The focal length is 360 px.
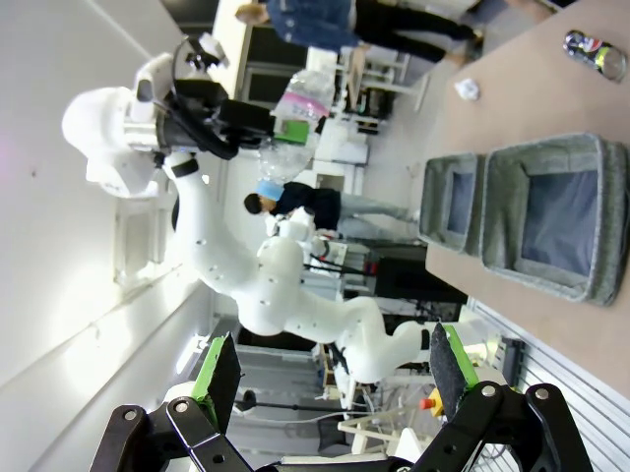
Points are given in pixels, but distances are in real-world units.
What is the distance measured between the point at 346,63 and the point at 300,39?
8.690ft

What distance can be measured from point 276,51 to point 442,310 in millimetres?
5361

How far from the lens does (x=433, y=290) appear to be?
2033 millimetres

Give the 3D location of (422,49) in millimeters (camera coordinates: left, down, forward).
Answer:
(-852, -1529, 2461)

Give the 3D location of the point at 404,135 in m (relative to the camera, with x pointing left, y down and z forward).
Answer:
(-1.126, -1.371, 4.292)

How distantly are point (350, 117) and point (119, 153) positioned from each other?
5432mm

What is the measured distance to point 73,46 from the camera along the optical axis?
156.1 cm

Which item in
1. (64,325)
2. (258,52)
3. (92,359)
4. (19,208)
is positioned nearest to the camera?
(19,208)

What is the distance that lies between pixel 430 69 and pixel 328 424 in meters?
3.803

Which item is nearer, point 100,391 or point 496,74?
point 496,74

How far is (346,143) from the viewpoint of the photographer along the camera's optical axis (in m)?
6.207

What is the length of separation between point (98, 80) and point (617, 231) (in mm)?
2671

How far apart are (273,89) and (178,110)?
6237 millimetres

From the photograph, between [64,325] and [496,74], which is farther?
[64,325]

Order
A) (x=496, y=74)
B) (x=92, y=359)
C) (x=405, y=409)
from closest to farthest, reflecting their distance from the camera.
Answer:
(x=496, y=74) → (x=92, y=359) → (x=405, y=409)

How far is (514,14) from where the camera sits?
72.35 inches

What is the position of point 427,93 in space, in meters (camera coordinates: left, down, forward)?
(-1.204, -1.600, 3.479)

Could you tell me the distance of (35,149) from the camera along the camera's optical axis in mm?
1464

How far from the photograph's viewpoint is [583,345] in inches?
16.15

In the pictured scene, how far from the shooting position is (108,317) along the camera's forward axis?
93.52 inches

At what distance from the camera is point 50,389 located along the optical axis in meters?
1.596

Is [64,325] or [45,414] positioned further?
[64,325]

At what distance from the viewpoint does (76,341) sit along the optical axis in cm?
192.9
